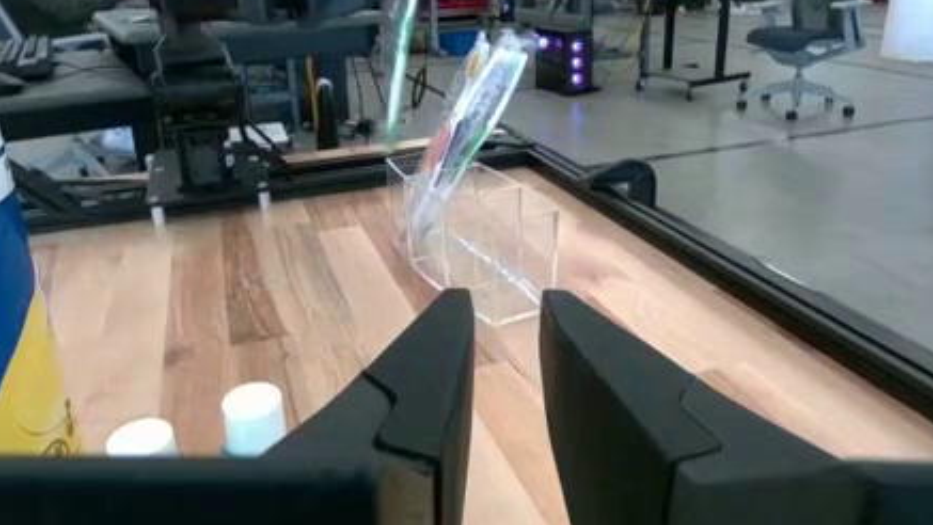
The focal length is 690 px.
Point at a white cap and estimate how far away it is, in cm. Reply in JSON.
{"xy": [252, 402], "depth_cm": 26.2}
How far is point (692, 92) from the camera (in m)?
5.12
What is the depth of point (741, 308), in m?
0.49
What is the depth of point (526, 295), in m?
0.52
